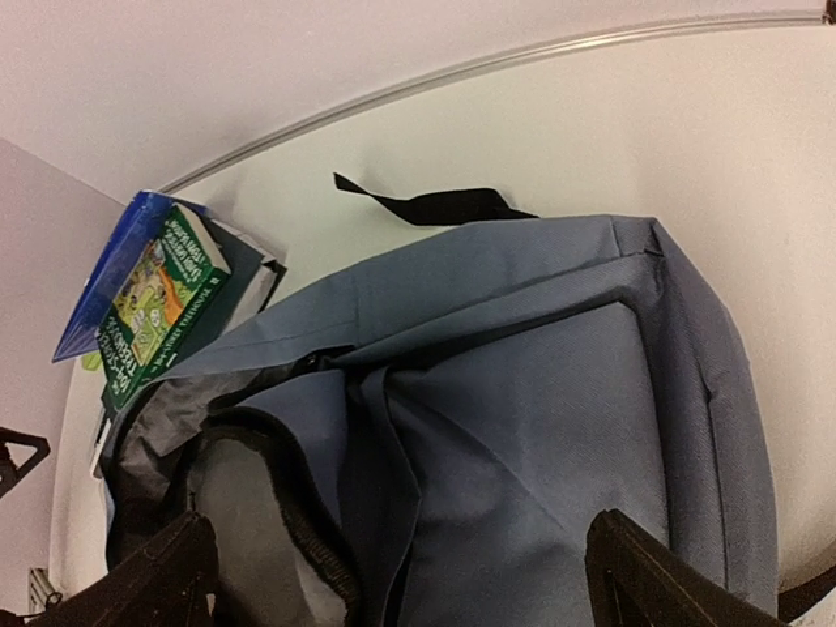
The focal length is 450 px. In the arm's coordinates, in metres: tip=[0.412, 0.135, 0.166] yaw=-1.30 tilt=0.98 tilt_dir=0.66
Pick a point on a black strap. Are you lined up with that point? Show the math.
Black strap: at (430, 205)
Spot straight below the gripper: (543, 512)
Offset right in the image ≈ -0.071 m
Offset up in the image ≈ 0.220 m
Image right, in the arm's axes = (cos(yaw), sin(yaw)) = (cos(-1.30), sin(-1.30)) = (0.267, -0.964)
Image up, in the arm's axes = (-sin(yaw), cos(yaw)) = (0.964, 0.267)
Move = offset right × image right + offset up × image up = -0.071 × (0.267, -0.964) + 0.220 × (0.964, 0.267) = (0.193, 0.127) m
Goal = tip + move = (0.412, 0.135) + (0.193, 0.127) = (0.605, 0.262) m
Length of the move = √(0.193² + 0.127²) = 0.231 m
Lined up (within 0.02 m)? 0.231 ≥ 0.02, so no
